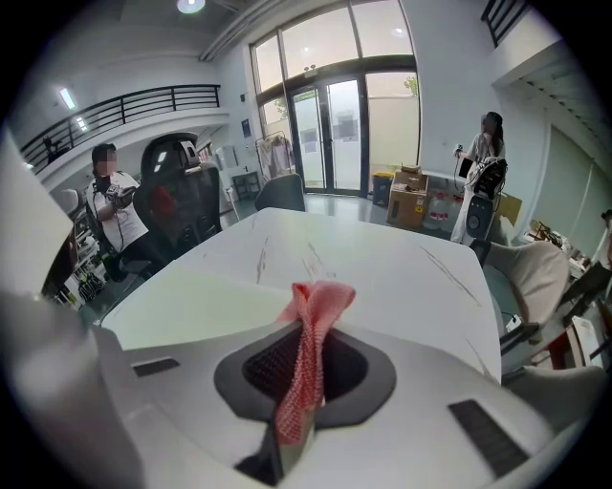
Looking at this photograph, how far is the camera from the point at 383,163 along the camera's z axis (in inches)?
90.45

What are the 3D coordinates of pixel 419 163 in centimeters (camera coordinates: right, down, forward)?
(183.9, -141.5, 186.4)

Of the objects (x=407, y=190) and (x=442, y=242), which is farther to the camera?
(x=407, y=190)

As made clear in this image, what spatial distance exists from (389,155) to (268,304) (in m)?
3.04

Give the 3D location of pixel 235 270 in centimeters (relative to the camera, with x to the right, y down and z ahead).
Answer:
(-15.4, 4.7, 28.4)

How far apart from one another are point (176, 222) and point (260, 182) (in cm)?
366.9

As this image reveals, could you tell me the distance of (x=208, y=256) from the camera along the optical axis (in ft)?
1.11

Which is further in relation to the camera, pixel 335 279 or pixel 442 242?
pixel 442 242

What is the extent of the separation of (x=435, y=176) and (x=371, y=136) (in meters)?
1.40

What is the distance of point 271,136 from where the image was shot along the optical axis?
8.866 feet

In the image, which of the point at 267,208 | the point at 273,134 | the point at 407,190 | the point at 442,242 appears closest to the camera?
the point at 442,242

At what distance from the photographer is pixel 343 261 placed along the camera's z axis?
0.27 m

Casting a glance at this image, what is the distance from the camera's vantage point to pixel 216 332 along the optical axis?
0.17m

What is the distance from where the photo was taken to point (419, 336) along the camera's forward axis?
0.14 meters

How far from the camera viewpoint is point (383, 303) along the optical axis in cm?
19.0

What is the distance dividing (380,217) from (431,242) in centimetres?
210.4

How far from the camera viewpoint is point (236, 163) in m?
3.68

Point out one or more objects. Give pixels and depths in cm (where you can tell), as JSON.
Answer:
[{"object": "board", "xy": [206, 307], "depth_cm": 21.3}, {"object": "cloth", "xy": [311, 353]}]
